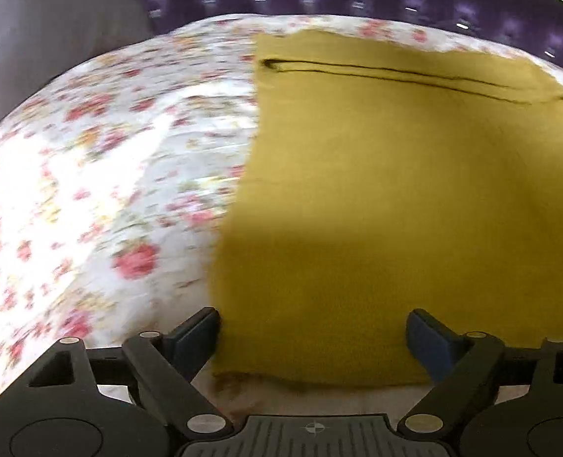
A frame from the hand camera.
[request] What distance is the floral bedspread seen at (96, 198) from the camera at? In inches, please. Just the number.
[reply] 11.4
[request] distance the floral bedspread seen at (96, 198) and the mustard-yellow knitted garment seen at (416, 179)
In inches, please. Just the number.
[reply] 10.1
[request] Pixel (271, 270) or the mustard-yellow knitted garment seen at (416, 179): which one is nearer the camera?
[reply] pixel (271, 270)
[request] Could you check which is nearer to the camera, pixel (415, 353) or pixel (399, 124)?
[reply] pixel (415, 353)
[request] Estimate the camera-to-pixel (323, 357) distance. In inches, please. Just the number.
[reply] 5.6
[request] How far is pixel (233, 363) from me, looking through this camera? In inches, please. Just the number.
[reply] 5.6
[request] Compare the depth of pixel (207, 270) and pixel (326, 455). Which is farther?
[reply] pixel (207, 270)
